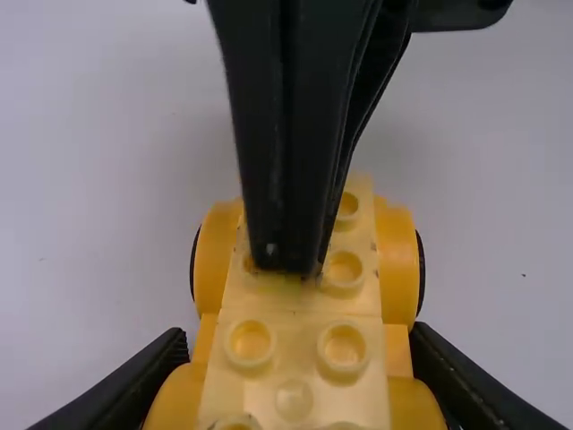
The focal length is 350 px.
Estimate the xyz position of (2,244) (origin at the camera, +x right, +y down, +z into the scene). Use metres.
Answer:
(-0.108, 0.009, 0.128)

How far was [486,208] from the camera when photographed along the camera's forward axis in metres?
0.133

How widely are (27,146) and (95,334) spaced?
0.358ft

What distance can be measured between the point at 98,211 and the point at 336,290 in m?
0.110

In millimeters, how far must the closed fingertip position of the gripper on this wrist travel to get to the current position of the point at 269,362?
35

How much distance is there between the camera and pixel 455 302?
11.0 cm

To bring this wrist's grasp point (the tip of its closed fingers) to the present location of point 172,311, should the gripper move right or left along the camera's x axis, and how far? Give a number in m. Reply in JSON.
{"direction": "left", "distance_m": 0.039}

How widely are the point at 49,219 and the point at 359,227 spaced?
123 mm

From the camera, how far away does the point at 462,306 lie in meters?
0.109

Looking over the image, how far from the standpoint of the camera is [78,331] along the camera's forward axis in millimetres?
107

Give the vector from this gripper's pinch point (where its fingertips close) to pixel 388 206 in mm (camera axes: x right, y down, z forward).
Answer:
(25, -38, 1)

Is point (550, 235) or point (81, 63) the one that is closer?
point (550, 235)

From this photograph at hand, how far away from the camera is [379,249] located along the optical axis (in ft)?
0.277

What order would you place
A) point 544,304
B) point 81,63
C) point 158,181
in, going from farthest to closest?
point 81,63 → point 158,181 → point 544,304

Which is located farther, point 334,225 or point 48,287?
point 48,287

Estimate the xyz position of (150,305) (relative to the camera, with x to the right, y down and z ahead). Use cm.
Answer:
(-4.6, 2.8, 11.2)

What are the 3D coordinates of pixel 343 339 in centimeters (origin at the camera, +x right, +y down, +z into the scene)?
(0.9, 2.2, 6.5)

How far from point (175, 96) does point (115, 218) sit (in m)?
0.081

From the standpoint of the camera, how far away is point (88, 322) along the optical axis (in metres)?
0.109

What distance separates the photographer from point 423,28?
0.101 meters

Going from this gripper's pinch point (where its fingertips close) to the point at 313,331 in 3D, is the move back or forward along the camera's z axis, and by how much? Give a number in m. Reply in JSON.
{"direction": "back", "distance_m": 0.030}

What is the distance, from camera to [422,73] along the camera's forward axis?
0.192 meters

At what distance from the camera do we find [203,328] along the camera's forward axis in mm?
81

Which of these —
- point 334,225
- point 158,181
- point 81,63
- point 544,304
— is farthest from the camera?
point 81,63

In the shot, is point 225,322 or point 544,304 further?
point 544,304

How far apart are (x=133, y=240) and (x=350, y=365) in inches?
3.84

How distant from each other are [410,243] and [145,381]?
0.065m
